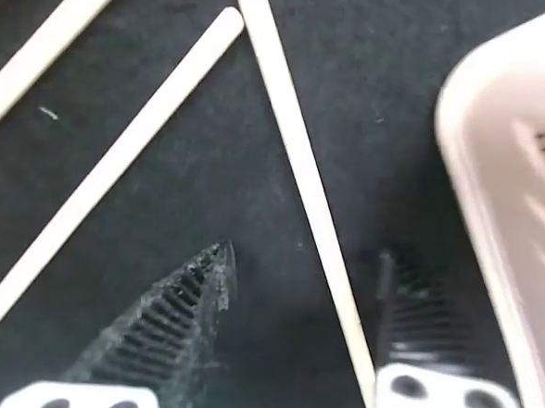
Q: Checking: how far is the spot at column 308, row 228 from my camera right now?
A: 12.0 cm.
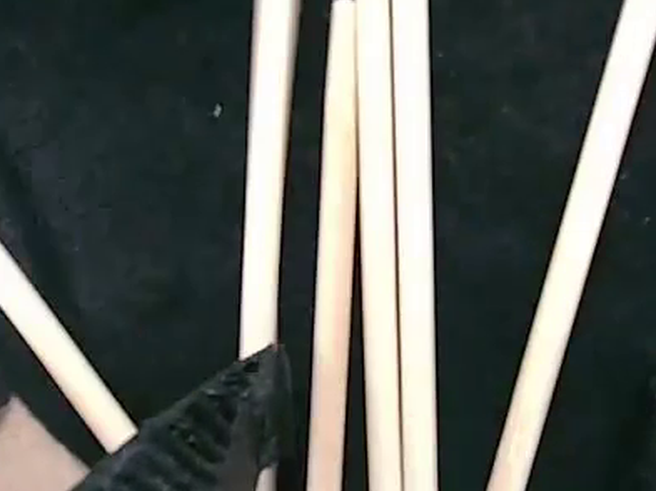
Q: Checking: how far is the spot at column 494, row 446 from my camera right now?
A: 12.8 cm.
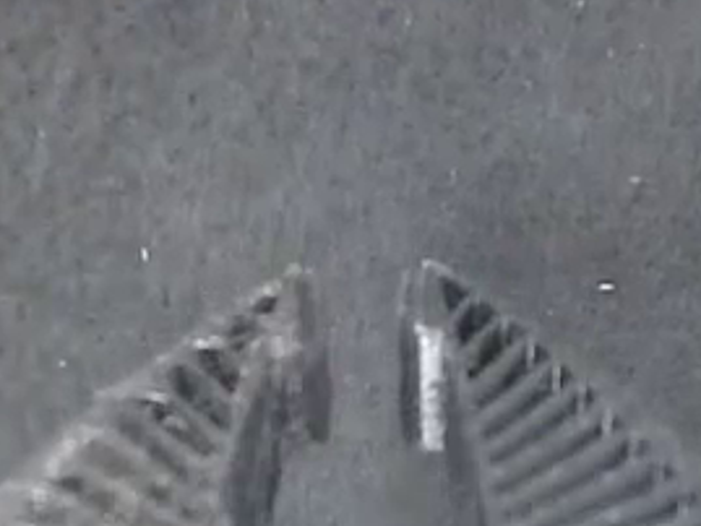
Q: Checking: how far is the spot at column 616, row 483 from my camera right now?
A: 9.8 cm.
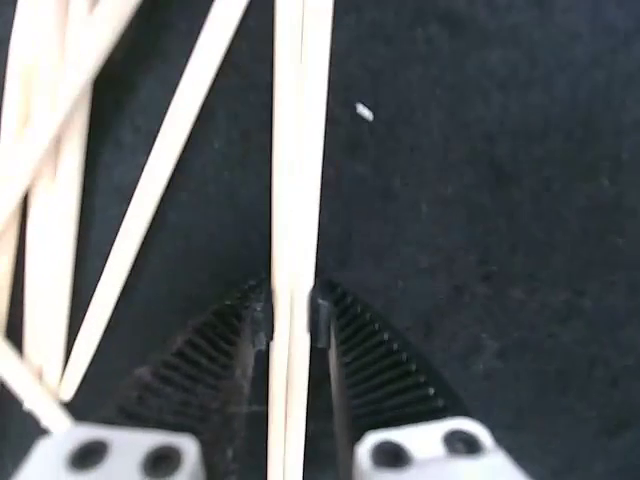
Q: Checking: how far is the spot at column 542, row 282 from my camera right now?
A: 12.5 cm.
